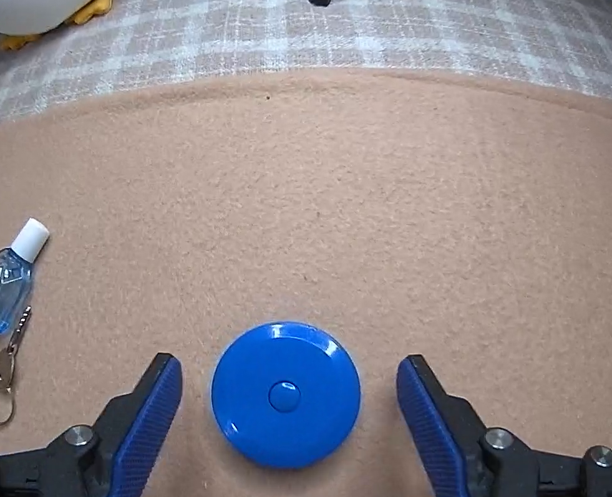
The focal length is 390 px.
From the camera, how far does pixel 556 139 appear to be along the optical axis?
159 millimetres

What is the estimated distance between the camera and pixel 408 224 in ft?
0.49

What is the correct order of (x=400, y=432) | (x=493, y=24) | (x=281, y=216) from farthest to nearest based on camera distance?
(x=493, y=24) → (x=281, y=216) → (x=400, y=432)

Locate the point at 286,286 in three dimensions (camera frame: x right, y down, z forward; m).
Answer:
(-0.007, 0.014, 0.142)

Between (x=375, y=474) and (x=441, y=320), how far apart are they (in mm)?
62

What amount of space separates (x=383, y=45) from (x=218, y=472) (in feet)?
0.69

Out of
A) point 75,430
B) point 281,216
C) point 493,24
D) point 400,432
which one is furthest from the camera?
point 493,24

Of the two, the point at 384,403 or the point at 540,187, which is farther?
the point at 540,187

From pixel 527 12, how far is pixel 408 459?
27.0 centimetres

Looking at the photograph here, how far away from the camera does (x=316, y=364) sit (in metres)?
0.12

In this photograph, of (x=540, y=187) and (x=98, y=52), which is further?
(x=98, y=52)

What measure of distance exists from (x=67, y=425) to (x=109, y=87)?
17.3cm

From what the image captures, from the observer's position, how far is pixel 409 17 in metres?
0.19

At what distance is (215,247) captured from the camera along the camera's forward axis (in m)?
0.15

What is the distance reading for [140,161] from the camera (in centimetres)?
16.1

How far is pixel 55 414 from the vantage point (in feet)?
0.42

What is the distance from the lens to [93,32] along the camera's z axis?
197mm

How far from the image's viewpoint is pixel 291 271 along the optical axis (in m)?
0.14

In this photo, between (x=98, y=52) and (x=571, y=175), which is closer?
(x=571, y=175)

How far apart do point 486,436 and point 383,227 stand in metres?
0.09

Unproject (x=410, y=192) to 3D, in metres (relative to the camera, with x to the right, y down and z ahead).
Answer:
(0.042, -0.023, 0.152)

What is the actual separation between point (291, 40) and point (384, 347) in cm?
15.7

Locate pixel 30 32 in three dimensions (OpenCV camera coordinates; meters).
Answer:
(-0.191, -0.156, 0.188)
